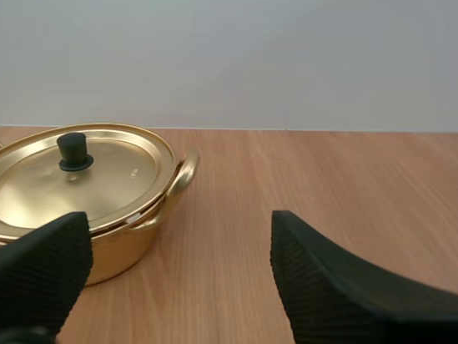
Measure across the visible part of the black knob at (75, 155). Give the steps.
Real size ~ 3.1 cm
Opposite edges: (73, 133), (77, 170)
Size in the image = sqrt((77 - 73)**2 + (170 - 133)**2) = 37 px
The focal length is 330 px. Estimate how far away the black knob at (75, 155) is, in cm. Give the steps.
Distance = focal length * real size / size in the image = 330 * 3.1 / 37 = 27.6 cm
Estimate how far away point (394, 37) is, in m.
0.44
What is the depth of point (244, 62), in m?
0.45
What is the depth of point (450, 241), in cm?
31.1
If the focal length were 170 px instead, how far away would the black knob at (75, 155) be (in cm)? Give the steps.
Distance = focal length * real size / size in the image = 170 * 3.1 / 37 = 14.2 cm
